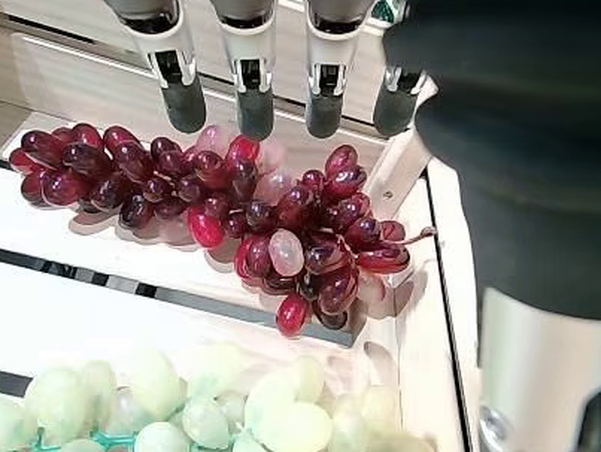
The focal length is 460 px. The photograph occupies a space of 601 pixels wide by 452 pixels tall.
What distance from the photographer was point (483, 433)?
7.5cm

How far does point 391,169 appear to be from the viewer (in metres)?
0.35

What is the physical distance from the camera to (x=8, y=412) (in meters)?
0.19

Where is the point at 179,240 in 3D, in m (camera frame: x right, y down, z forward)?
(-0.083, 0.010, 0.313)

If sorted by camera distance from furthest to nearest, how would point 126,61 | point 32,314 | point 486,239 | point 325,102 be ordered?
point 126,61 → point 32,314 → point 325,102 → point 486,239

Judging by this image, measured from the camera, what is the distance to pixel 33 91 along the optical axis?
1.198ft

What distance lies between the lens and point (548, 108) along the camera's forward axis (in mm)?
50

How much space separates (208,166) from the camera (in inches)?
12.13

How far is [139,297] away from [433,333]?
173mm

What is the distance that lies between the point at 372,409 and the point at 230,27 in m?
0.18

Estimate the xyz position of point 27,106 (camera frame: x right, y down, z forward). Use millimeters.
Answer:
(-217, -94, 370)

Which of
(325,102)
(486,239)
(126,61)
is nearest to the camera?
(486,239)

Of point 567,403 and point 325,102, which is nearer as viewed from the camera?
point 567,403

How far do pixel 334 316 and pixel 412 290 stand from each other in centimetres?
5.2

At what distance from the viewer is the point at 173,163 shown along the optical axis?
0.31 metres

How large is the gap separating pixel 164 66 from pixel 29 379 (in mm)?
177

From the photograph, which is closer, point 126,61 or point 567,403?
point 567,403

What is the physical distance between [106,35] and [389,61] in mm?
339

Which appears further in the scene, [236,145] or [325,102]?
[236,145]

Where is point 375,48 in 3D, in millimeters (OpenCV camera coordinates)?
(49, -119, 323)

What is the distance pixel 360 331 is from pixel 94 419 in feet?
0.54

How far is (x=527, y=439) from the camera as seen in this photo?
0.231 feet

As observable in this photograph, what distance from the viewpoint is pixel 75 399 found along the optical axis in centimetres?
20.1
